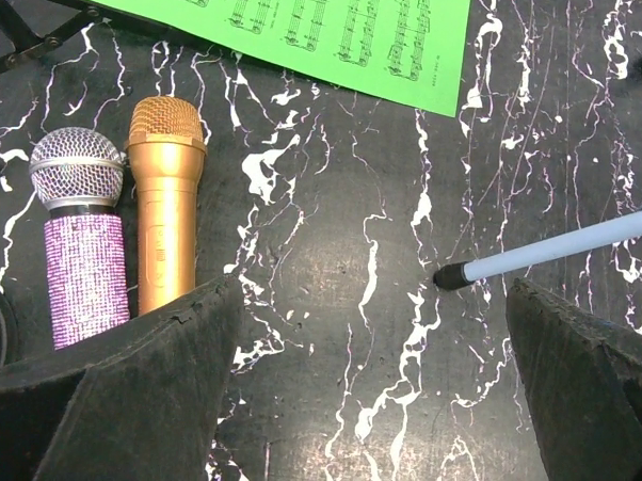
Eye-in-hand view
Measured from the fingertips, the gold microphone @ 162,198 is 19.5 cm away.
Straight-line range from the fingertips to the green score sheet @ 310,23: 29.1 cm.
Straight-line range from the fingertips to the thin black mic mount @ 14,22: 30.0 cm.
